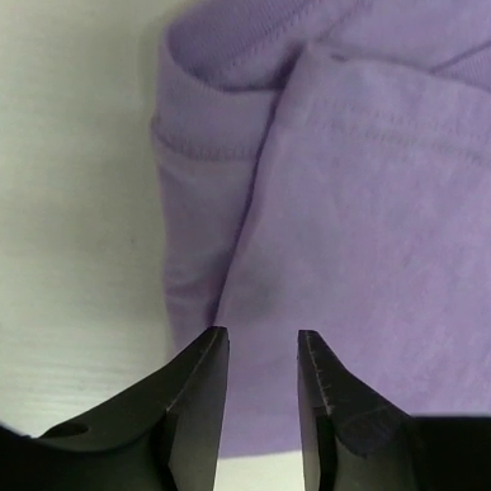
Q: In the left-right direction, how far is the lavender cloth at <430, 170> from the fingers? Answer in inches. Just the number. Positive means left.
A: -2.0
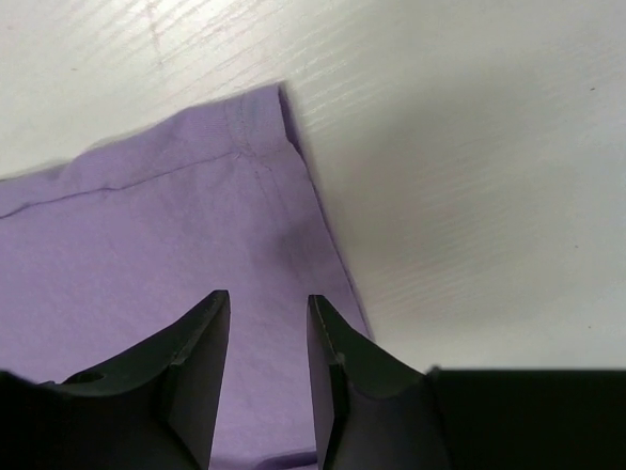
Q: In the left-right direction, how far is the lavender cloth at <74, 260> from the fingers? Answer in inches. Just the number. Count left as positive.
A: +3.9
